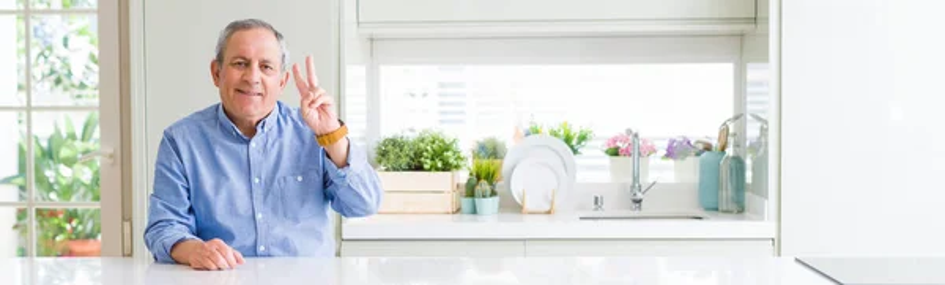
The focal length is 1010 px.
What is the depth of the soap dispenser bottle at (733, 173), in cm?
346.5
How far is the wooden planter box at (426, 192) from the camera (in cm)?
339.3
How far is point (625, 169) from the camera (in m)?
3.74
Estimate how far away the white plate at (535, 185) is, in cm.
352.3
